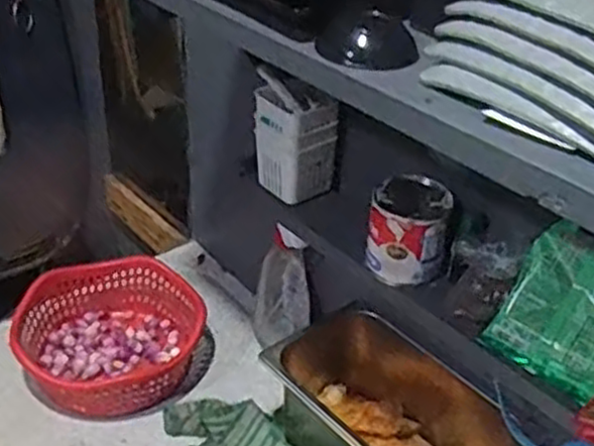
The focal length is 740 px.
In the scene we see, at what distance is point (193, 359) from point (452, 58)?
62.4 cm

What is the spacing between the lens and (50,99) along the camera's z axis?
141.2 centimetres

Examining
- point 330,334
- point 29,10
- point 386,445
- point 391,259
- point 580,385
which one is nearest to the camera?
point 580,385

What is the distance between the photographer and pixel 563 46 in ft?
1.283

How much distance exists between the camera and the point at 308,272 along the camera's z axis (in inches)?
36.91

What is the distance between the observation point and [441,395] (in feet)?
2.815

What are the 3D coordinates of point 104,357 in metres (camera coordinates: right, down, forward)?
(-0.245, 0.171, 0.937)

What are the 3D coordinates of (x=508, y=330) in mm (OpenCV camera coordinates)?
(182, 92, 633)

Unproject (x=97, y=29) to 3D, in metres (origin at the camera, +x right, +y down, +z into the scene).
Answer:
(-0.366, -0.354, 1.350)

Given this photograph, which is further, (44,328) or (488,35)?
(44,328)

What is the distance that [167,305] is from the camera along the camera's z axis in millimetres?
1036

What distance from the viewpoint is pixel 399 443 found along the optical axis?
802 millimetres

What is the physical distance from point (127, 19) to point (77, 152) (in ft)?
0.916

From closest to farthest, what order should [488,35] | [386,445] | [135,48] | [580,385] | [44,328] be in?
[488,35] < [580,385] < [386,445] < [44,328] < [135,48]

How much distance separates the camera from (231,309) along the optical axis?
1062 millimetres

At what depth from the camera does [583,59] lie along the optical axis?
38.4 cm

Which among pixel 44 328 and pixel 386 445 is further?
pixel 44 328

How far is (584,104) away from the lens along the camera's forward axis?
37.5cm

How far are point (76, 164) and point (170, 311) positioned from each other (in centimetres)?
54.8

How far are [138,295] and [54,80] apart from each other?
1.875 ft

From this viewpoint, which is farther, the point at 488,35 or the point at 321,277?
the point at 321,277

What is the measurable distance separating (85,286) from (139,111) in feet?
2.333

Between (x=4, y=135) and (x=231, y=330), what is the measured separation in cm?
69.5
